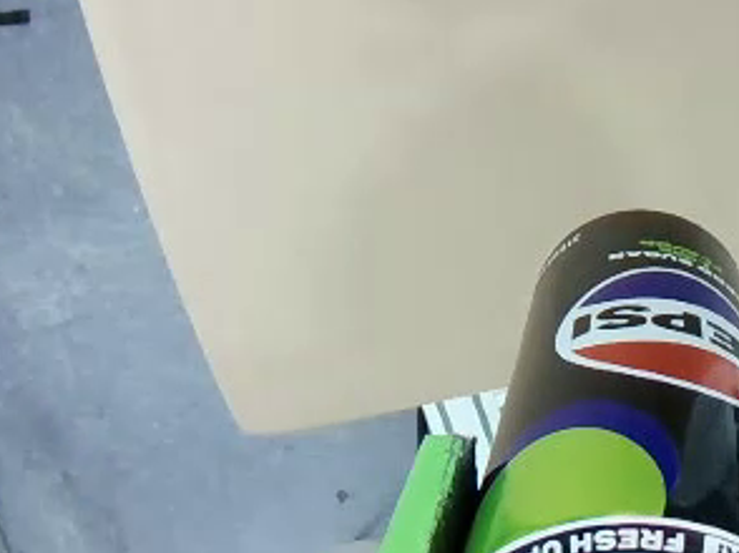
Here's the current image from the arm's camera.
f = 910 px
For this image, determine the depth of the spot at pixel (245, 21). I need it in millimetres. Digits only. 497
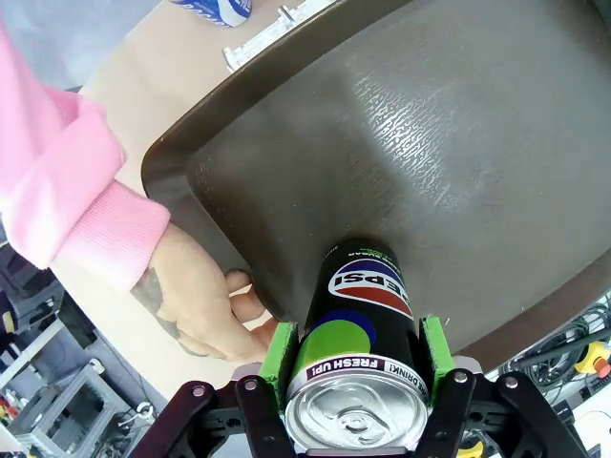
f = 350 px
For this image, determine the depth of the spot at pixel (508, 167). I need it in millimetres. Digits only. 210
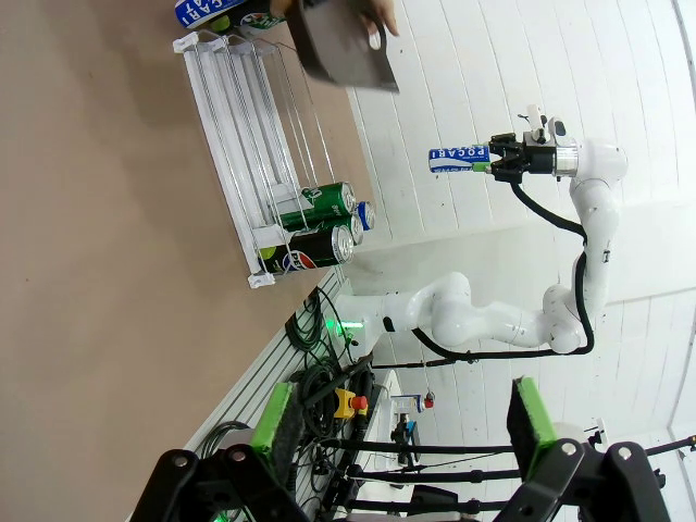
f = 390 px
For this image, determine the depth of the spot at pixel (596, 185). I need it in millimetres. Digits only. 689
